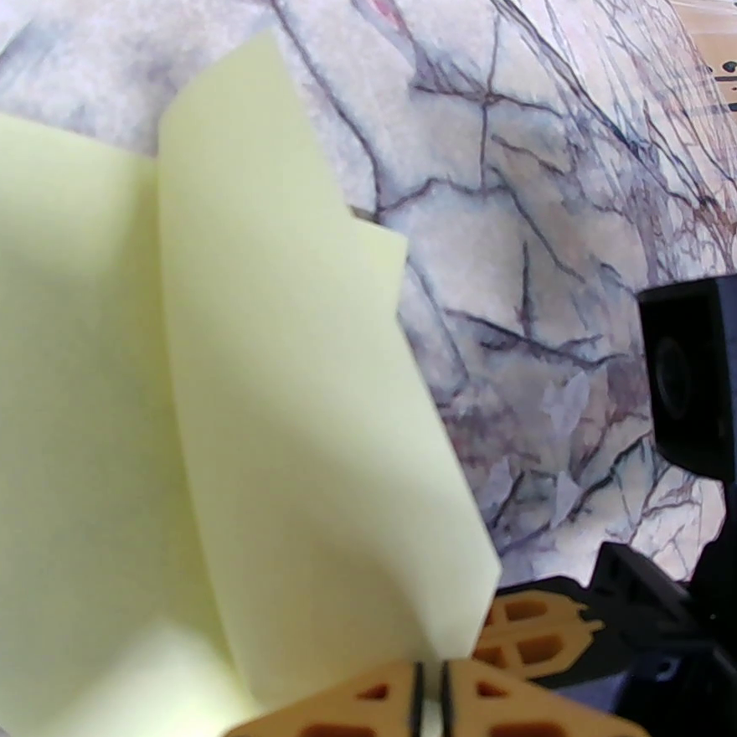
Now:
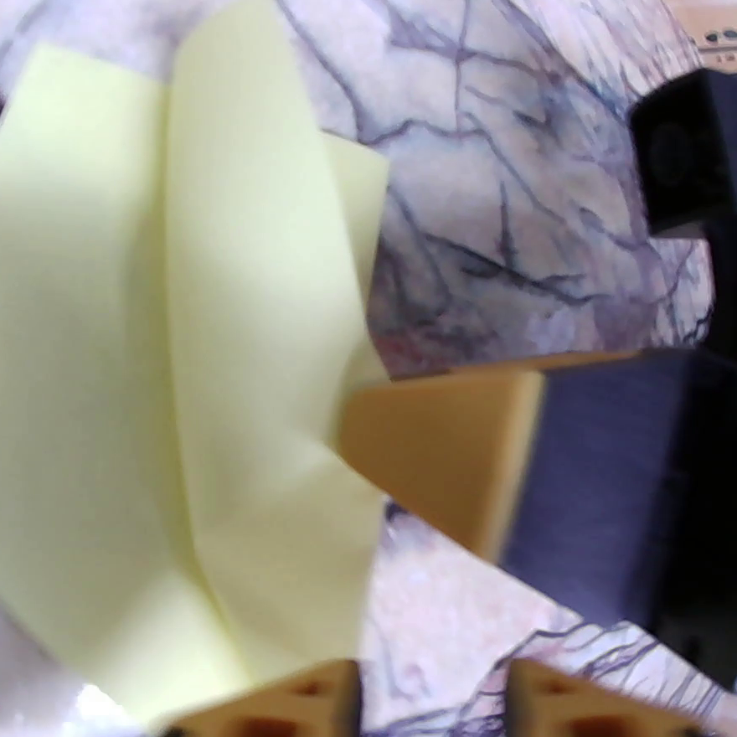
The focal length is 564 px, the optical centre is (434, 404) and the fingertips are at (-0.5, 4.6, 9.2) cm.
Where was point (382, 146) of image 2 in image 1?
[402, 210]
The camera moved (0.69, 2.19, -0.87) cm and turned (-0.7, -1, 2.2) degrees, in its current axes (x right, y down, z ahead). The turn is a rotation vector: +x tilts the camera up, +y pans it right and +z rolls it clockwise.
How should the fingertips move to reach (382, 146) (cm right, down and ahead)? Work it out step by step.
Same point in image 1: (402, 210)
Lens distortion: too large to triangulate
Depth by eye ≈ 14.5 cm
Right of the camera ≈ -1.4 cm
Down from the camera ≈ -7.2 cm
Offset = (right, down, depth) - fingertips = (-1.4, -7.2, 14.5) - (-0.5, 4.6, 9.2) = (-0.9, -11.8, 5.3) cm
Is that point where the fingertips would close? no
